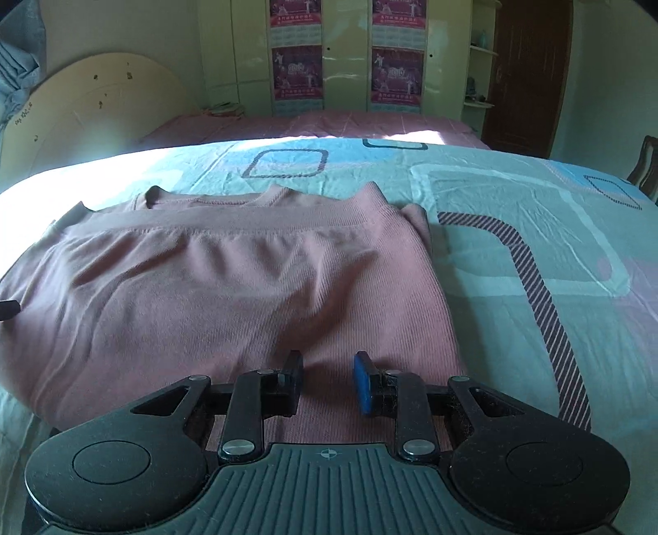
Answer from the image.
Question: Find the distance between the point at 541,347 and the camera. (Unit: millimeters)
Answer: approx. 174 mm

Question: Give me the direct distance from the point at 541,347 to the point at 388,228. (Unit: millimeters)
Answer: approx. 160 mm

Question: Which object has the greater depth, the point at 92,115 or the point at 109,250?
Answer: the point at 92,115

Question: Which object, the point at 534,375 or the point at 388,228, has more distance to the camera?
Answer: the point at 388,228

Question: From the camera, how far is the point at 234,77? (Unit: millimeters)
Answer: approx. 2005 mm

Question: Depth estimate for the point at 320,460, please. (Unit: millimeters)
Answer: approx. 54 mm

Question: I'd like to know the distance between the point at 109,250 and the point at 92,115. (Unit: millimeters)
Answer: approx. 1516 mm

